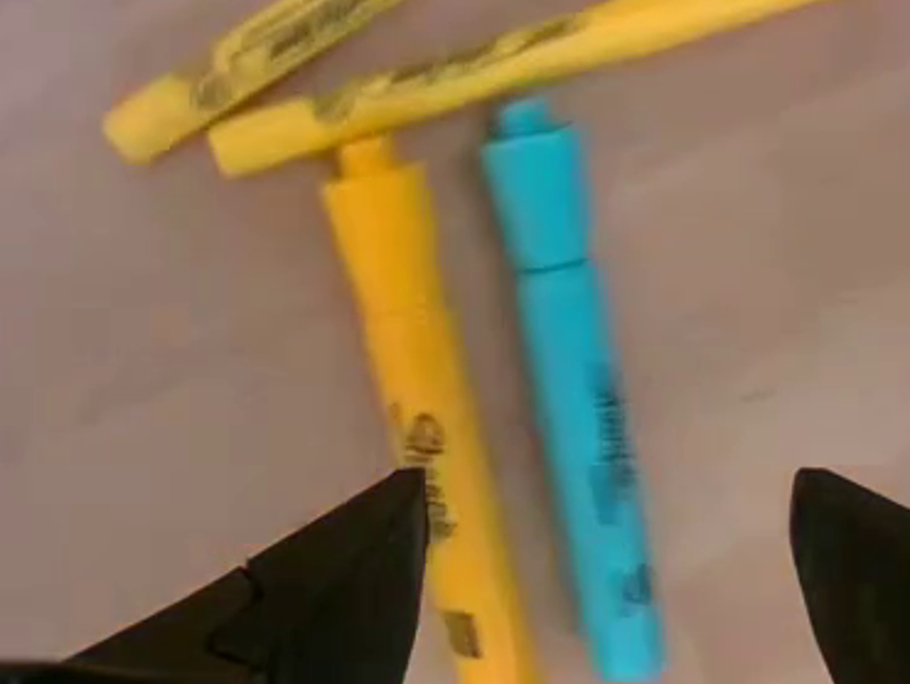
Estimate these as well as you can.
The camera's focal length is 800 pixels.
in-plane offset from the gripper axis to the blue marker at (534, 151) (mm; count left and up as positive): [6, 43]
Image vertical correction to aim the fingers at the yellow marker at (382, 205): up
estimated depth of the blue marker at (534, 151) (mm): 139
